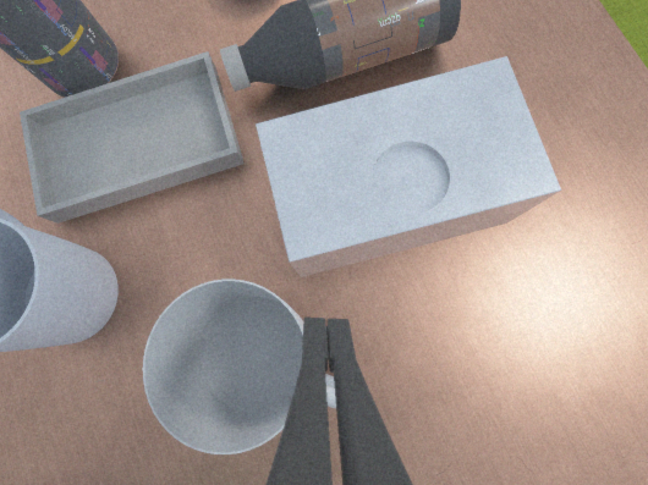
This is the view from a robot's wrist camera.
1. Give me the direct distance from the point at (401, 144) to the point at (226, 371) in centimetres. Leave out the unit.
19.2
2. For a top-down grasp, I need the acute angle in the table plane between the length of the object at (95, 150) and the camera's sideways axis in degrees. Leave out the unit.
18
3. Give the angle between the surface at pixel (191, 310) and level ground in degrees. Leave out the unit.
87
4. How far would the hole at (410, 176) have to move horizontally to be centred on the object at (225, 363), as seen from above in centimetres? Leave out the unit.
14.4
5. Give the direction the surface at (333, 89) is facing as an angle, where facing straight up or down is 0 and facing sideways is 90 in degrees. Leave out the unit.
0
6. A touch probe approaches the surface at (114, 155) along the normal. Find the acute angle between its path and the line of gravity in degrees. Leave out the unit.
0
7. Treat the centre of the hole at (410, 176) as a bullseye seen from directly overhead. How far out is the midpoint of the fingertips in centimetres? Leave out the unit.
9.6
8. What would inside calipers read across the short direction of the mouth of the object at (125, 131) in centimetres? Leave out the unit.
7.9
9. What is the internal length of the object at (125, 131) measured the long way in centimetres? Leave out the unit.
14.6
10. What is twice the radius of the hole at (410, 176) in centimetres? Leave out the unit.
4.4
